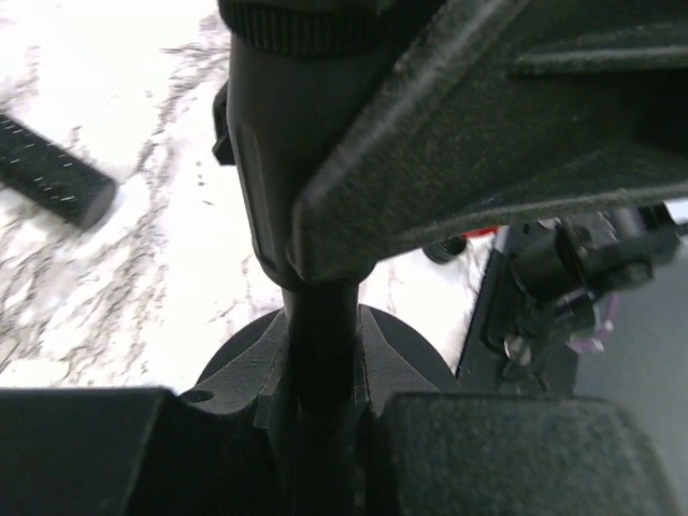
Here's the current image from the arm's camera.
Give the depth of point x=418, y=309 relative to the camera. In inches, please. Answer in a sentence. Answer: The camera is separated from point x=418, y=309 by 14.7 in.
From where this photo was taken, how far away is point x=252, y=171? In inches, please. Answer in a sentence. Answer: The distance from the camera to point x=252, y=171 is 2.4 in.
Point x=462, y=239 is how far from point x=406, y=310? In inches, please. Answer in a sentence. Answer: The 3D distance between point x=406, y=310 and point x=462, y=239 comes to 3.3 in.
